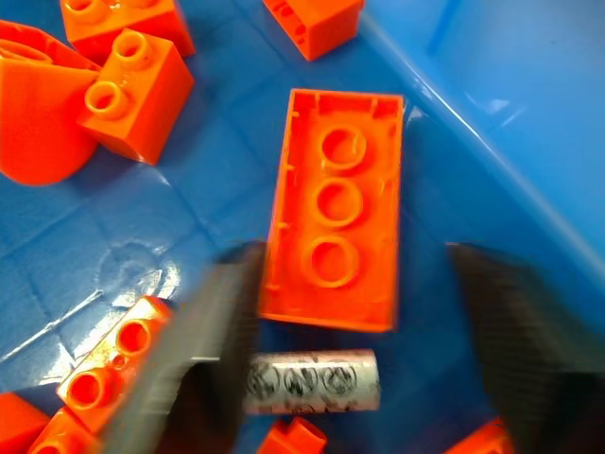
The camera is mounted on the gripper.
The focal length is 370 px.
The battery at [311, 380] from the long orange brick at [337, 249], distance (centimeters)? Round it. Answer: Roughly 3 cm in a straight line.
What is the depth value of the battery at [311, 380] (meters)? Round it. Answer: Close to 0.09 m.
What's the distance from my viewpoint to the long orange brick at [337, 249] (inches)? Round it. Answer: 4 in or so.
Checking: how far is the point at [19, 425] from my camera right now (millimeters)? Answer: Approximately 95 mm.
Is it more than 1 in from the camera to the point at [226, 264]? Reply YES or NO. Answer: YES
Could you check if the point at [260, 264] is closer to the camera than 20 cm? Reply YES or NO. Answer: YES
